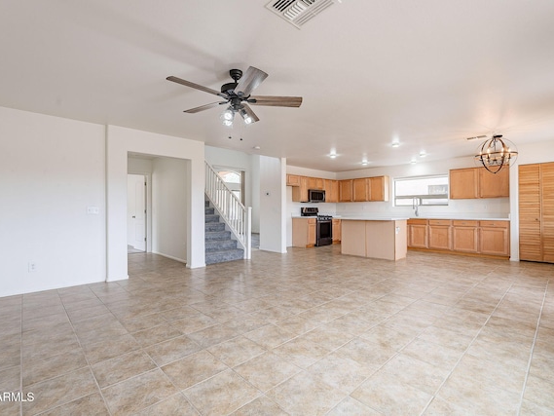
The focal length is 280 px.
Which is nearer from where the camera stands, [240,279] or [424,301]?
[424,301]

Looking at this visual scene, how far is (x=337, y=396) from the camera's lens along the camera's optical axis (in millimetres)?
1756

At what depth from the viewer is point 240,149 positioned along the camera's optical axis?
639 cm

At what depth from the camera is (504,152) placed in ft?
15.7

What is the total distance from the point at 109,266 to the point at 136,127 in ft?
7.71

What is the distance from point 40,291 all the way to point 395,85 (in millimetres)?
5418

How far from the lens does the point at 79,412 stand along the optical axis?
1.60 m

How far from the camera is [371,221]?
6567mm

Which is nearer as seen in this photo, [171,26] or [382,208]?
[171,26]

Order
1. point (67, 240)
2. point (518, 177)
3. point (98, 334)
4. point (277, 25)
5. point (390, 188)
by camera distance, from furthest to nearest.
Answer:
point (390, 188) > point (518, 177) > point (67, 240) > point (98, 334) > point (277, 25)

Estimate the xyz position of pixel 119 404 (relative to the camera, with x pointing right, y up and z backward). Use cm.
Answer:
(-95, -119, -167)

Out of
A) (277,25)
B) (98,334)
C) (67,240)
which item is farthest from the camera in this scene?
(67,240)

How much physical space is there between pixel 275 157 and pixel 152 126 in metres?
3.41

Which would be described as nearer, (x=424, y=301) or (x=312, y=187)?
(x=424, y=301)

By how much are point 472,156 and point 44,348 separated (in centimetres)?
879

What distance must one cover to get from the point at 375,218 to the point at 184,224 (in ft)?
14.0

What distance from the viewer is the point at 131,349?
234 centimetres

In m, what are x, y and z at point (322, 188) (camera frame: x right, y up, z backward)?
(1.52, 0.65, -9.23)

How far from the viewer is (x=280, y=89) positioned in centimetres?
315

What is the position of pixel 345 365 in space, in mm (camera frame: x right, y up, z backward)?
(514, -1191, -2093)

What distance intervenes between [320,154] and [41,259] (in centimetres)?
574

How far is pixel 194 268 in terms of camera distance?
547 cm

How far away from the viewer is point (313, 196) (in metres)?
8.76
